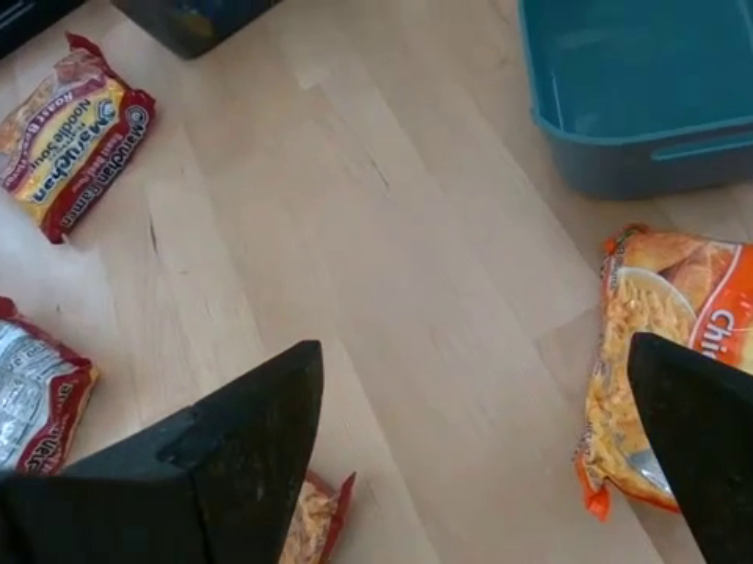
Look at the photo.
[INFO] the orange packet near (730,339) left-right relation to gripper: right
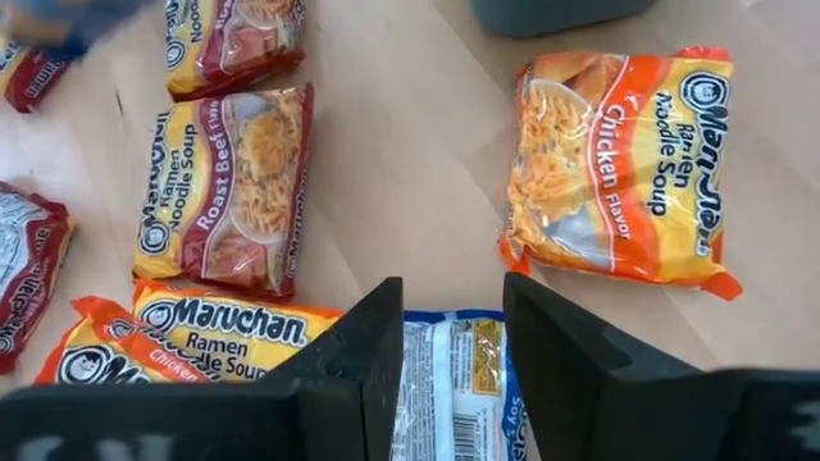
[INFO] the orange chicken-flavor packet near (620,167) left-right relation to gripper: right
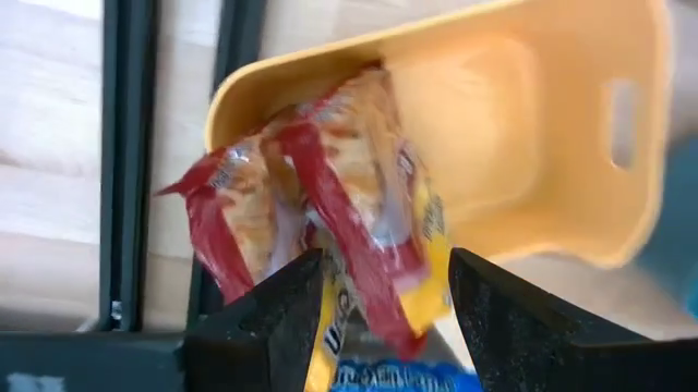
[INFO] the blue packet near (404,375) left-right relation to gripper: right
